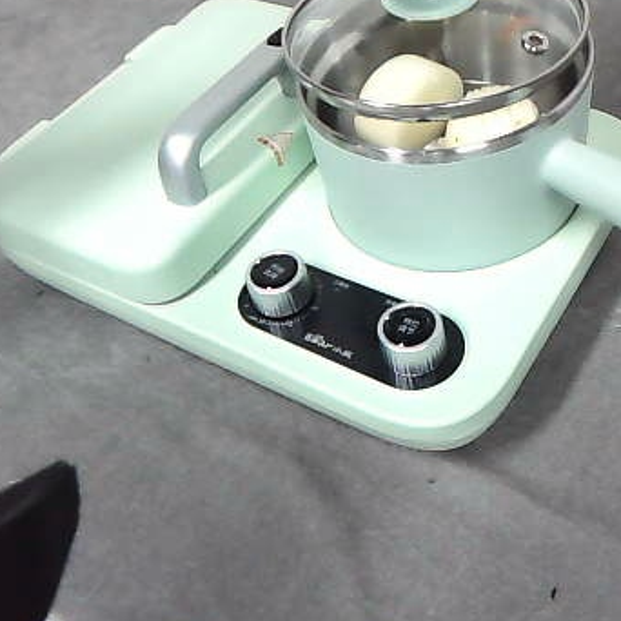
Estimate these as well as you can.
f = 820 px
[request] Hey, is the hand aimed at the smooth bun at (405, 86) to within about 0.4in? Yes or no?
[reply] no
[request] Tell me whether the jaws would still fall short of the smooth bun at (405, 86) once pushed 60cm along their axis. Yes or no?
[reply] no
